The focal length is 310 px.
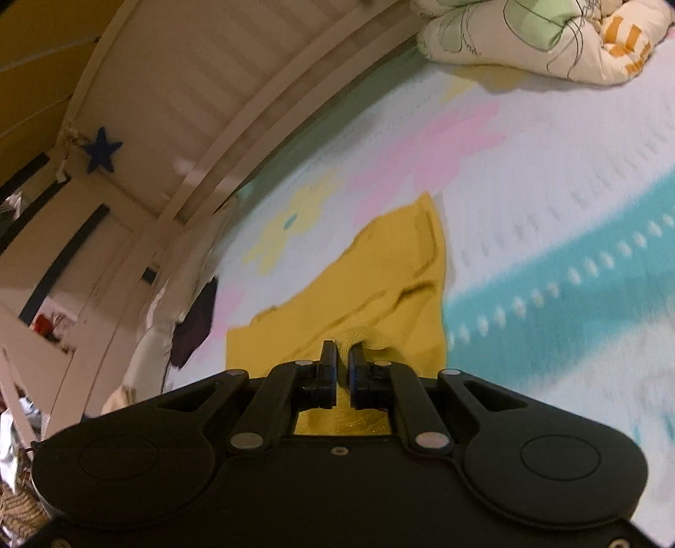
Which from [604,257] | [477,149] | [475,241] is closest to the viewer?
[604,257]

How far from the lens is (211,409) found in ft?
0.223

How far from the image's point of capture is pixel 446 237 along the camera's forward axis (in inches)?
12.58

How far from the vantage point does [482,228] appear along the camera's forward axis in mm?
287

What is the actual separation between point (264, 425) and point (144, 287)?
1.404 metres

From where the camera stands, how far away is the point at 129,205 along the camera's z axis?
125.7 cm

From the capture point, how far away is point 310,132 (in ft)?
3.519

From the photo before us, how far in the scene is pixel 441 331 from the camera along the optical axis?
0.851 ft

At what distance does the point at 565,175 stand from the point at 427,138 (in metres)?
0.281

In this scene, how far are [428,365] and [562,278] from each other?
0.425 feet

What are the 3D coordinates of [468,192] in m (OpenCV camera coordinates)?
(0.141, -0.101, 0.331)

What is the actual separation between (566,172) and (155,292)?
1353 millimetres

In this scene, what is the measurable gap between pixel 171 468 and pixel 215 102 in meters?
1.324

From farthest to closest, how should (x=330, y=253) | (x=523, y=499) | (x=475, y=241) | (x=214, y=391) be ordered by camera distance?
(x=330, y=253) → (x=475, y=241) → (x=214, y=391) → (x=523, y=499)

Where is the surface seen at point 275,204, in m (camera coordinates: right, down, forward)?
(-0.202, -0.225, 0.893)

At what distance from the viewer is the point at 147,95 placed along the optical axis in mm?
944

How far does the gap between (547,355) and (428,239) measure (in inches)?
7.18

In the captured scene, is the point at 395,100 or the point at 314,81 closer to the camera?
the point at 395,100

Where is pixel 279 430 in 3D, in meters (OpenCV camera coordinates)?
(-0.014, 0.033, 0.063)

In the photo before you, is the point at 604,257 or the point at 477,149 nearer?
the point at 604,257

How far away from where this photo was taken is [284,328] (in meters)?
0.451

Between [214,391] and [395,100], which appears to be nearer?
[214,391]

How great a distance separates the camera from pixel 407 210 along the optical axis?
1.235ft
